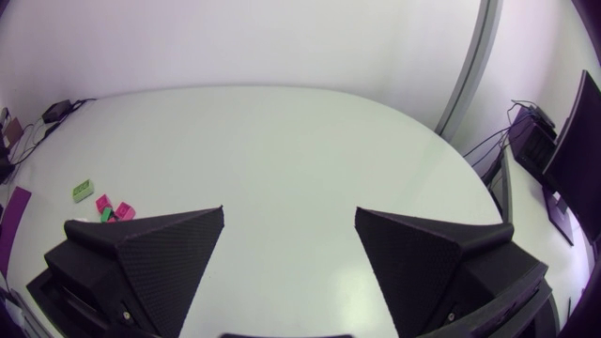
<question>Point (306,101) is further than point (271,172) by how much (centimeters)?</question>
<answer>21.5</answer>
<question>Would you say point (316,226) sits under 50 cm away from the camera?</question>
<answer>Yes</answer>
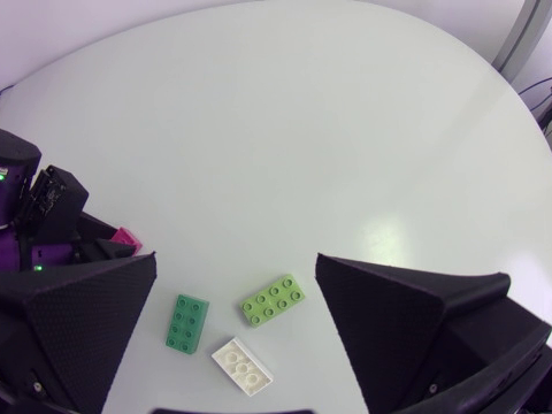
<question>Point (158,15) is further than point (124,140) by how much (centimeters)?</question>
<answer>11.3</answer>
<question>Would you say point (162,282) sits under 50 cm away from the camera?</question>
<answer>Yes</answer>
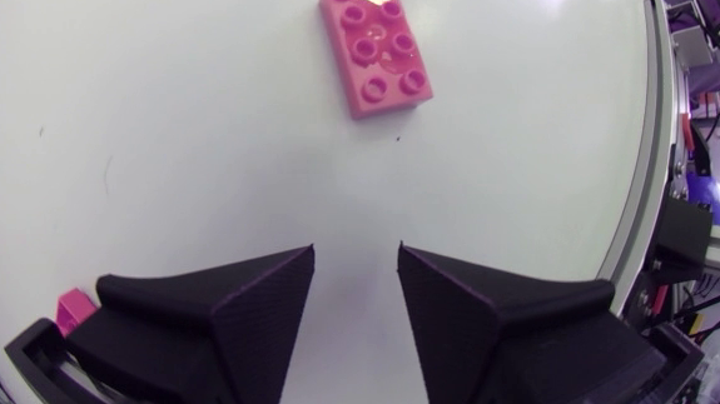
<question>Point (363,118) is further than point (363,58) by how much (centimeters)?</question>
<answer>2.3</answer>
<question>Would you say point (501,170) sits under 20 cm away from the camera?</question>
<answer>Yes</answer>
